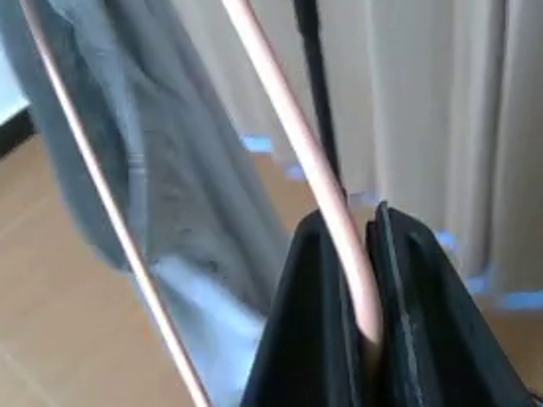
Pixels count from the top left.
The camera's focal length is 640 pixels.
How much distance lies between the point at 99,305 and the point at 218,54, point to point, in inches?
Around 24.5 inches.
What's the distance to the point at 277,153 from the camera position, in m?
Around 1.575 metres.
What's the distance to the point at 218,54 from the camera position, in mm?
Around 1425 millimetres.
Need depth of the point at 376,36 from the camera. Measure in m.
Around 0.993 metres.
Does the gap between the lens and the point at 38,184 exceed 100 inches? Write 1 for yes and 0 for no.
0
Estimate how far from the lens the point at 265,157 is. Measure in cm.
Around 164.3 centimetres.
